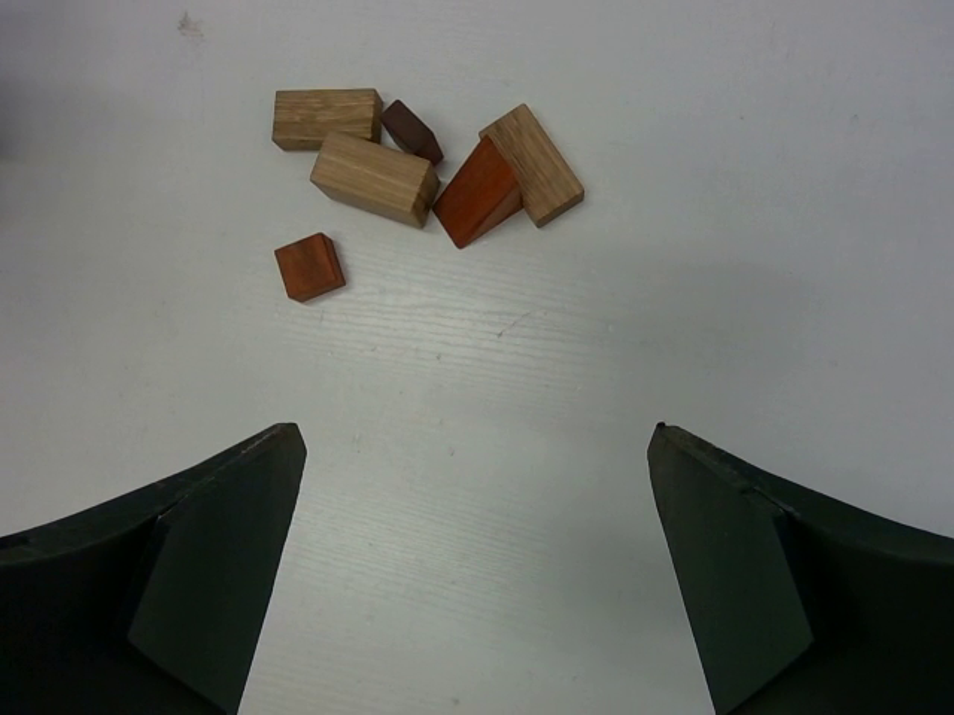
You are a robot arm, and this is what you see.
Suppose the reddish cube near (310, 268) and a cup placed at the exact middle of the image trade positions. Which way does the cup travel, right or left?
left
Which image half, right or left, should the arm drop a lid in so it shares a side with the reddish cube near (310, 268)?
left
